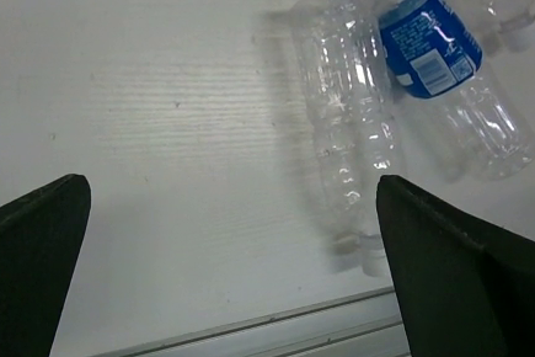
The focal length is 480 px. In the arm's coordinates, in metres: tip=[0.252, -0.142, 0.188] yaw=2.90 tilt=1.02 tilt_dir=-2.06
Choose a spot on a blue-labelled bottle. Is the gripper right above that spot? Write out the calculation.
Blue-labelled bottle: at (444, 76)
Going straight down, the gripper lands at: (137, 179)
Gap right in the picture ≈ 0.219 m
Gap up in the picture ≈ 0.076 m
Picture right, in the arm's axes = (cos(yaw), sin(yaw)) = (cos(2.90), sin(2.90)) = (-0.971, 0.239)
Picture up, in the arm's axes = (-sin(yaw), cos(yaw)) = (-0.239, -0.971)
Move = gap right * picture right + gap up * picture up = 0.219 * (-0.971, 0.239) + 0.076 * (-0.239, -0.971) = (-0.231, -0.021) m
Target = tip + move = (0.252, -0.142) + (-0.231, -0.021) = (0.021, -0.163) m
Distance to move = sqrt((-0.231)^2 + (-0.021)^2) = 0.232 m
Lined up (within 0.02 m)? 0.232 >= 0.02, so no
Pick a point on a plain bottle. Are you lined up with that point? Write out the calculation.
Plain bottle: at (346, 120)
Going straight down, the gripper lands at: (137, 179)
Gap right in the picture ≈ 0.166 m
Gap up in the picture ≈ 0.047 m
Picture right, in the arm's axes = (cos(yaw), sin(yaw)) = (cos(2.90), sin(2.90)) = (-0.971, 0.239)
Picture up, in the arm's axes = (-sin(yaw), cos(yaw)) = (-0.239, -0.971)
Move = gap right * picture right + gap up * picture up = 0.166 * (-0.971, 0.239) + 0.047 * (-0.239, -0.971) = (-0.172, -0.006) m
Target = tip + move = (0.252, -0.142) + (-0.172, -0.006) = (0.080, -0.148) m
Distance to move = sqrt((-0.172)^2 + (-0.006)^2) = 0.172 m
Lined up (within 0.02 m)? 0.172 >= 0.02, so no
